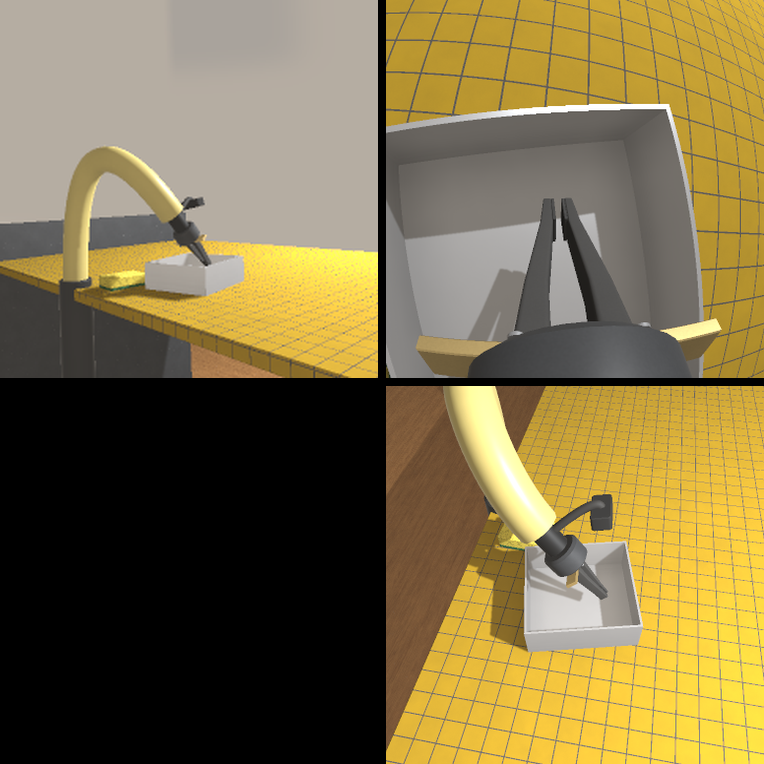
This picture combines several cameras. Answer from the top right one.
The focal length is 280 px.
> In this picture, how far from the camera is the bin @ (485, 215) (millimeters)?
188
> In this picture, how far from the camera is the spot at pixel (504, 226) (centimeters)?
19.0
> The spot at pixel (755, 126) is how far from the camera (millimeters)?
294
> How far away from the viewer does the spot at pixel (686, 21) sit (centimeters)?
29.1
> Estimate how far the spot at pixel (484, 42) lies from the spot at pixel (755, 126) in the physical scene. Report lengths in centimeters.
32.1
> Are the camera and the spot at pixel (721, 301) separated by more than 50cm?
Nope.
